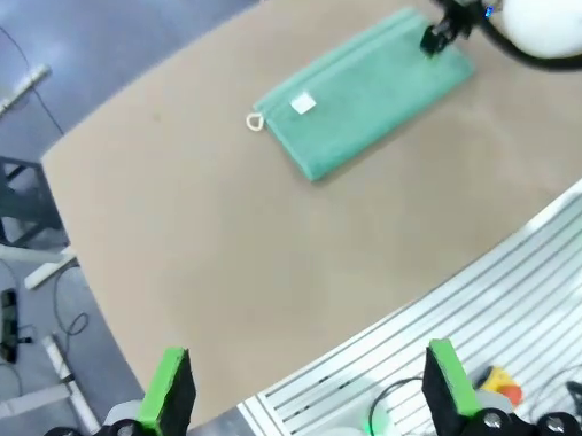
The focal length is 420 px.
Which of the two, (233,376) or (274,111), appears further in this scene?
(274,111)

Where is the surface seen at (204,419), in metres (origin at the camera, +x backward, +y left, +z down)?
(-0.619, 0.144, 0.328)

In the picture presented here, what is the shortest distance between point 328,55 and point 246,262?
1.255 feet

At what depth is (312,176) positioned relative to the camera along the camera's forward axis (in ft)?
2.170

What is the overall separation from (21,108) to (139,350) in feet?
6.099

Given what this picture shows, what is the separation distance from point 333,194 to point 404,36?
0.323m

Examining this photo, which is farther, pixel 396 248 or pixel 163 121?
pixel 163 121

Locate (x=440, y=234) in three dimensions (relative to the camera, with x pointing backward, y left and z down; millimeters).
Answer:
(-624, -233, 25)

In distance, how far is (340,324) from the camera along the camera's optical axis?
2.036 feet

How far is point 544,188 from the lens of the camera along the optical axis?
61.3 centimetres

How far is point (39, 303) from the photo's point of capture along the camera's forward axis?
5.427 ft

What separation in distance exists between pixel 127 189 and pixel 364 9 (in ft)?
1.773

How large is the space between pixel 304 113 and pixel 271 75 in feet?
0.318

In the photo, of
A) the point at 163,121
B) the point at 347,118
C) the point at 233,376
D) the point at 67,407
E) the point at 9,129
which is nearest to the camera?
the point at 233,376

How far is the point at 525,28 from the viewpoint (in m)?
0.376

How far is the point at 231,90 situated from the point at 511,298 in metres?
0.654

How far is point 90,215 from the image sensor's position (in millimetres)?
705

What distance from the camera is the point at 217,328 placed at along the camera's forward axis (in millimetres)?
643

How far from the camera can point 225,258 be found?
660 millimetres

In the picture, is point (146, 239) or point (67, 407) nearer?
point (146, 239)

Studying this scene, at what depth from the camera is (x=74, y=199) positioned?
2.347ft

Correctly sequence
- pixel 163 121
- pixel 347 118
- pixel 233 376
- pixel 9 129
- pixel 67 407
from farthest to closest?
1. pixel 9 129
2. pixel 67 407
3. pixel 163 121
4. pixel 347 118
5. pixel 233 376

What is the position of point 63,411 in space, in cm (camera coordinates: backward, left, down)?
(-155.5, 104.6, 85.9)
